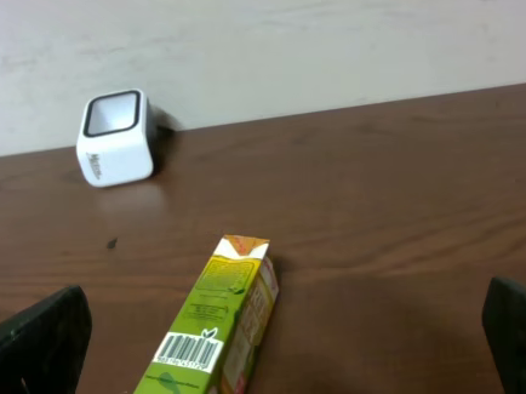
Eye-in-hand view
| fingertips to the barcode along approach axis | 0.085m |
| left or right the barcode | left |
